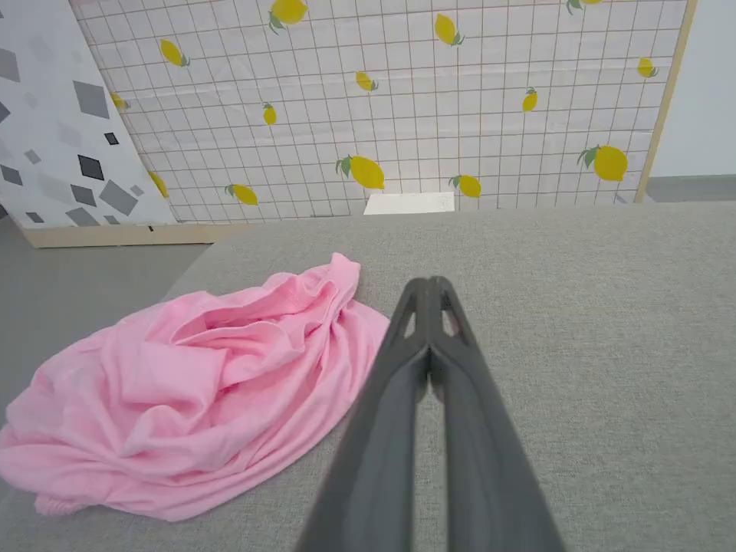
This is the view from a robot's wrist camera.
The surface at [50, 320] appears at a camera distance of 93 centimetres.
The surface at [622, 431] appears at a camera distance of 20 centimetres.
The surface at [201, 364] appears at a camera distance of 22 centimetres.
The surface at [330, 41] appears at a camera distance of 70 centimetres.
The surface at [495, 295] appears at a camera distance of 29 centimetres.
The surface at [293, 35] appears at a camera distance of 70 centimetres.
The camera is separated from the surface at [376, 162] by 84 centimetres.
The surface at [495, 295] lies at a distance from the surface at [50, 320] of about 105 centimetres.
